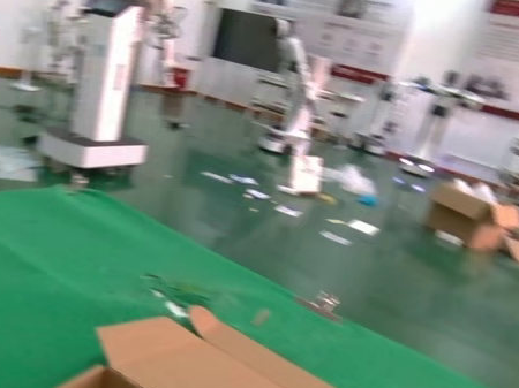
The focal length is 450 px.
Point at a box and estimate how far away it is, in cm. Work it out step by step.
Position in the image: (480, 222)
Edges: (431, 205), (506, 232)
Size in the image = √((506 - 431)² + (232 - 205)²) = 80 px
Real size ≈ 62.7 cm
Distance = focal length × real size / size in the image = 450 × 62.7 / 80 = 352.7 cm
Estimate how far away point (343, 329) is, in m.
0.642
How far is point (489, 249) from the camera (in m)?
3.797
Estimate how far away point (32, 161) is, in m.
3.529
